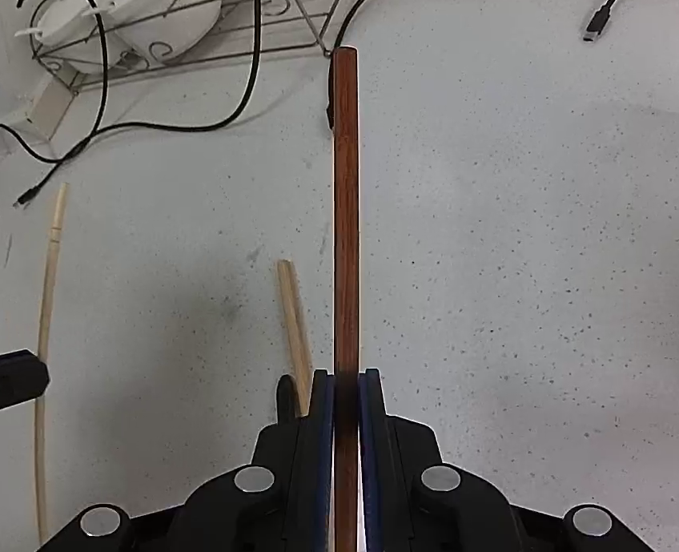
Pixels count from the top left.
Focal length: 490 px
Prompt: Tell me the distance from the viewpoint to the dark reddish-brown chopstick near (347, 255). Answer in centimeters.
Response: Roughly 13.5cm.

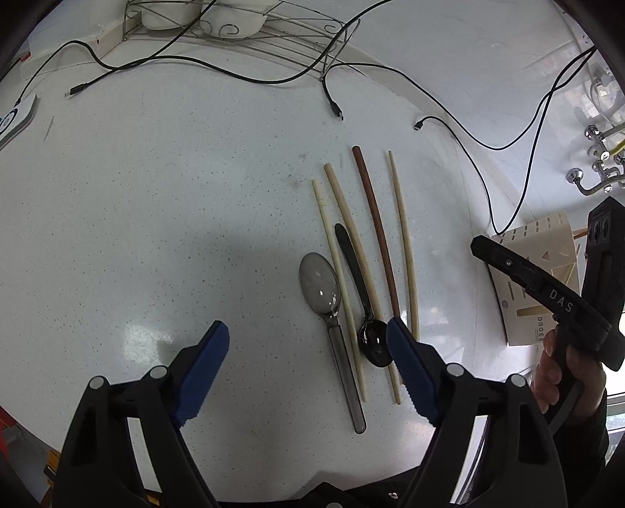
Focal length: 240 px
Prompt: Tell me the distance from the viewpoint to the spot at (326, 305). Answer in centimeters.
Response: Roughly 19.1cm.

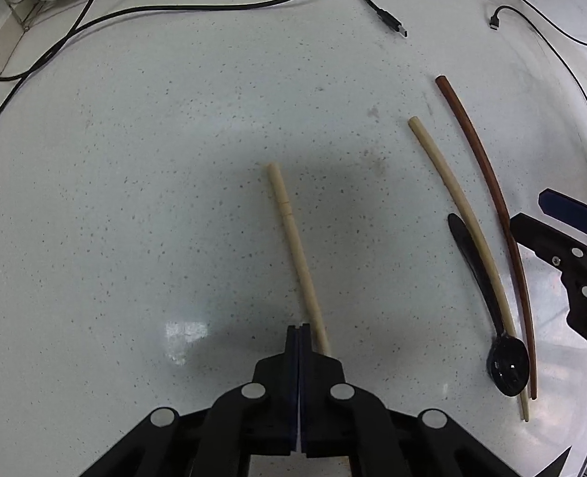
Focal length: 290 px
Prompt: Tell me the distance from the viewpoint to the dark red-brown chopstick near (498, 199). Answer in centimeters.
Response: Roughly 15.7cm.

